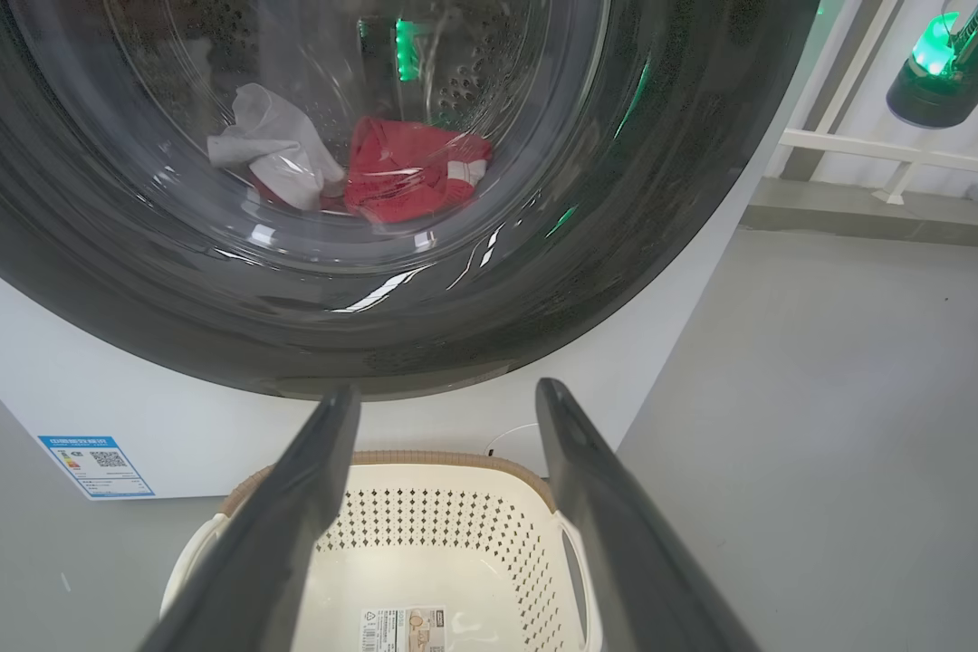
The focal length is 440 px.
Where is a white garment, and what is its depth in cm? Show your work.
Pixel: (271, 141)
Opposite edges: (235, 124), (342, 185)
Span in the image = √((342 − 235)² + (185 − 124)²) = 123 px
True span ≈ 9.7 cm
Distance from the camera = focal length × true span ÷ span in the image = 440 × 9.7 ÷ 123 = 34.7 cm
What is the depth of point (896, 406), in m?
0.748
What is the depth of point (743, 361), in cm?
80.5
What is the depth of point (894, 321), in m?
0.960
